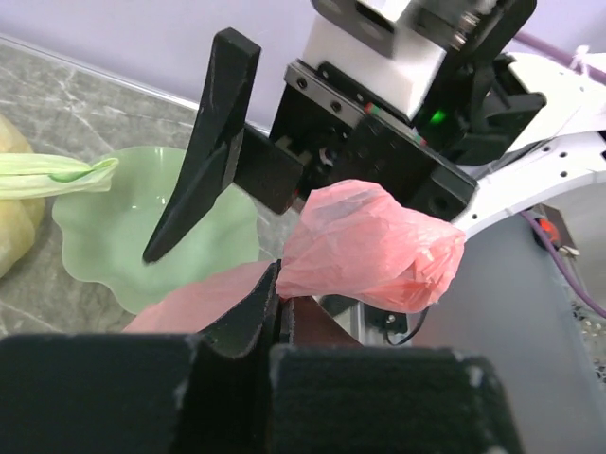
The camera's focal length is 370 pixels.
In terms of distance to the camera, which is greater: point x=520, y=82 or the pink tuft at x=370, y=246?
Point x=520, y=82
how far past point x=276, y=209 is point x=556, y=302, depth-wise
Roughly is fine.
51 centimetres
Give me the range from the camera to point x=214, y=155. Roughly is fine.
19 centimetres
Range to point x=85, y=75? Roughly is fine.
58 centimetres
Which is the more distant of point x=543, y=287 and point x=164, y=278?
Point x=543, y=287
Compute the norm of the vector from point x=556, y=302 to the pink tuft at x=370, y=246. Roughly is fine.
83 centimetres
Distance from point x=164, y=278 to point x=543, y=287? Roughly is fine.
73 centimetres
